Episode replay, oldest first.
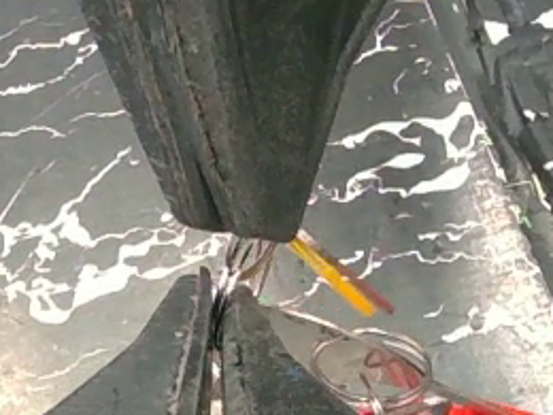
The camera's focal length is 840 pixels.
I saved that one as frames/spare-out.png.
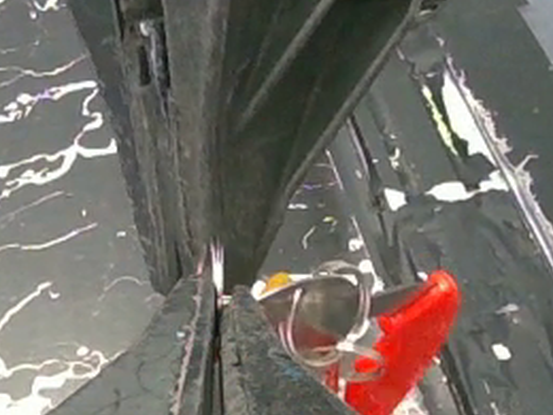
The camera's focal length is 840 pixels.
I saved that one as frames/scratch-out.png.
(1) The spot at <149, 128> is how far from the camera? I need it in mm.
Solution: 158 mm.
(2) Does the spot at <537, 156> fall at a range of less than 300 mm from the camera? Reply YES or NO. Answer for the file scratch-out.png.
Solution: NO.
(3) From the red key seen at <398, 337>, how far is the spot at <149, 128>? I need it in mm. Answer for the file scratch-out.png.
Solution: 82 mm.
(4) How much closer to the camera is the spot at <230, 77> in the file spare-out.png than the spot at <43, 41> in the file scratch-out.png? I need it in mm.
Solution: 401 mm.
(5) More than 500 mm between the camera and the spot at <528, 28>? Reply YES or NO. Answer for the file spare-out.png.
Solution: NO.
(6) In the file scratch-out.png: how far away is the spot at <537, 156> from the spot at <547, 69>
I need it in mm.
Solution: 64 mm.
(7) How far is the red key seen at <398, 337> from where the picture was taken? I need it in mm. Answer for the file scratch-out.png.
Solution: 201 mm.
